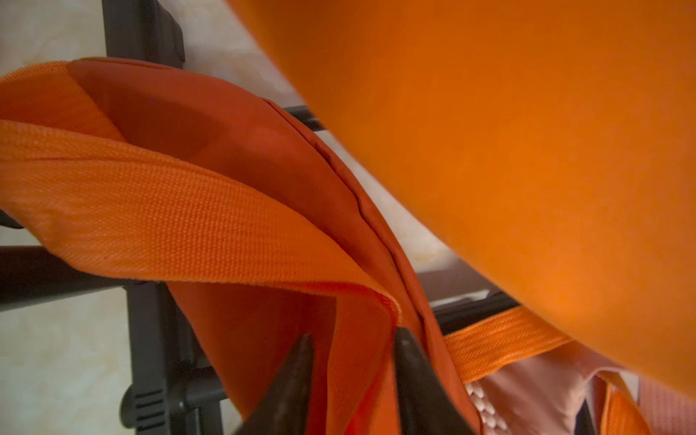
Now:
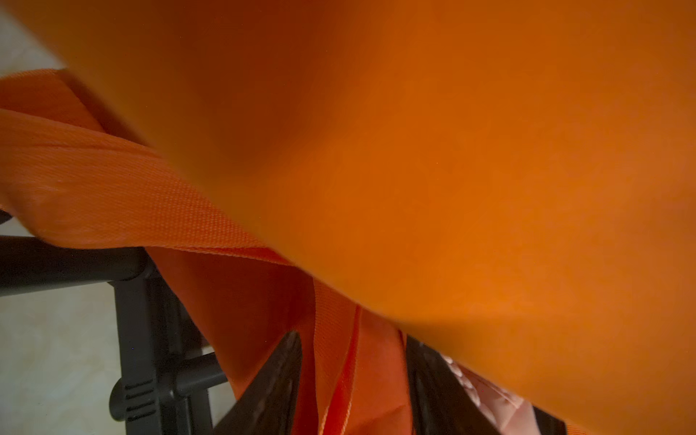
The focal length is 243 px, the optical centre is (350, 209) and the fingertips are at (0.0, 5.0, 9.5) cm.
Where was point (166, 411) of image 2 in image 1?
[175, 423]
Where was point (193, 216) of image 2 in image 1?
[207, 242]
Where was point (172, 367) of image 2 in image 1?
[182, 377]
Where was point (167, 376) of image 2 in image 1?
[177, 385]
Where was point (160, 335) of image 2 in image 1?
[171, 340]
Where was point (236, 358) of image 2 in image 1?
[245, 387]
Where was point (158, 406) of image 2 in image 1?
[168, 417]
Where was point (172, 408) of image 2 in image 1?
[181, 420]
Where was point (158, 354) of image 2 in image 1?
[169, 361]
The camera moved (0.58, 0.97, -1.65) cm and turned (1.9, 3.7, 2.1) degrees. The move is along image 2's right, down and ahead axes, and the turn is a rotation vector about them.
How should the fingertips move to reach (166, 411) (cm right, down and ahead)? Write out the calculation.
In image 1: (175, 423)
Lens distortion: small
Without the rotation = (175, 423) rotated by (-1.9, -3.7, -2.1) degrees = (153, 457)
Parallax in y = 457 - 411 = 46 px
Pixels from centre = 457 - 209 = 248 px
Depth = (focal length * move down - pixels from centre * move ahead) / parallax = (243 * 0.97 - 248 * (-1.65)) / 46 = (235.71 - (-409.2)) / 46 = 644.91 / 46 = 14.0 cm
Right of the camera ~ -10.6 cm
Down from the camera ~ 10.9 cm
From the fingertips = (right, down, depth) - fingertips = (-10.6, 10.9, 14.0) - (0.0, 5.0, 9.5) = (-10.6, 5.9, 4.5) cm
Between the fingers? no
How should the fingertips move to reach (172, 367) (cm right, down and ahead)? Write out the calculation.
In image 1: (182, 377)
Lens distortion: small
Without the rotation = (182, 377) rotated by (-1.9, -3.7, -2.1) degrees = (160, 405)
Parallax in y = 405 - 367 = 38 px
Pixels from centre = 405 - 209 = 196 px
Depth = (focal length * move down - pixels from centre * move ahead) / parallax = (243 * 0.97 - 196 * (-1.65)) / 38 = (235.71 - (-323.4)) / 38 = 559.11 / 38 = 14.7 cm
Right of the camera ~ -10.8 cm
Down from the camera ~ 9.0 cm
From the fingertips = (right, down, depth) - fingertips = (-10.8, 9.0, 14.7) - (0.0, 5.0, 9.5) = (-10.8, 4.0, 5.2) cm
Between the fingers? no
